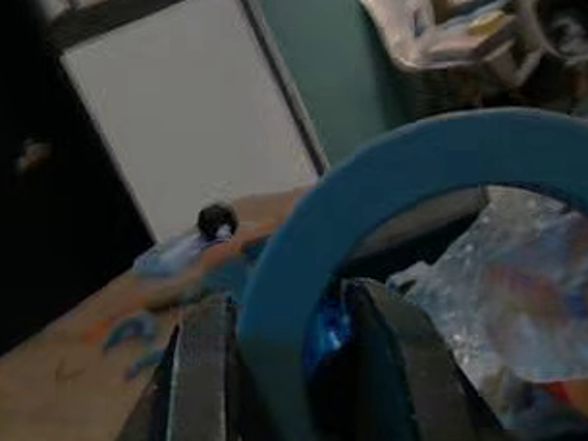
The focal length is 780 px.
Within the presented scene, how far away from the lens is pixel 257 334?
10.2cm

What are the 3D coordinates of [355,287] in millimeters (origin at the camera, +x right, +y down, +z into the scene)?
(8, 9, 102)

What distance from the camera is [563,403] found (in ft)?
0.956

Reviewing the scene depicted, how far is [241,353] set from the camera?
102mm

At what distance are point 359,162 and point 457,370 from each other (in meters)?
0.033

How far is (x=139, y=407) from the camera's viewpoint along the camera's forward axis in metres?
0.083

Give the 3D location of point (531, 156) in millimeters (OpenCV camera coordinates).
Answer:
(32, -9, 109)

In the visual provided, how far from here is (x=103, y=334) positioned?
97.8cm

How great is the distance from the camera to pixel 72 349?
0.965 meters

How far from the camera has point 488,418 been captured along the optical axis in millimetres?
82

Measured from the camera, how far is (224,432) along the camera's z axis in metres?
0.077

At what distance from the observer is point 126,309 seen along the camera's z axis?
101.9cm

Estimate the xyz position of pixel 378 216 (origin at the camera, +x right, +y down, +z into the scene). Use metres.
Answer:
(0.011, -0.001, 0.107)
